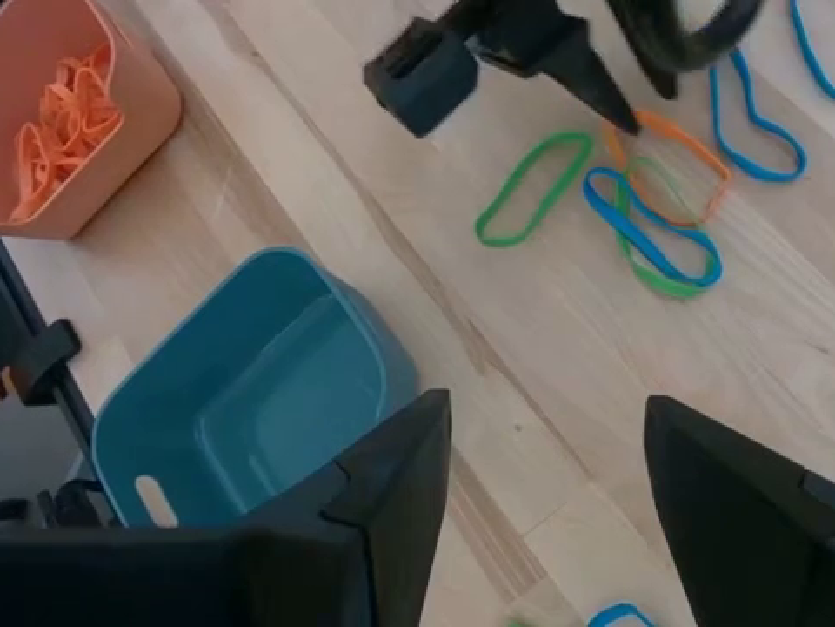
[request] how far is the blue basket located at <279, 373> off the gripper centerline, left or right?
[reply] Left: 13.7 cm.
[request] how much do we translate the arm in the plane normal to the approach direction to target the orange basket located at <39, 32>
[reply] Left: 30.2 cm, up: 10.0 cm.
[request] Distance from the jaw tips to the orange basket located at <39, 32> along the approach axis?
[reply] Roughly 29.7 cm.
[request] Find the distance between the blue basket located at <279, 373> and the camera.
[reply] Roughly 32.2 cm.
